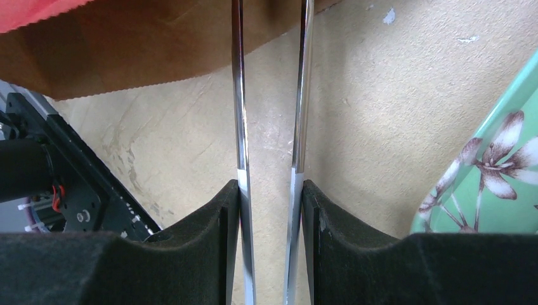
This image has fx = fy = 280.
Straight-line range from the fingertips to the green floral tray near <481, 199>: 4in.
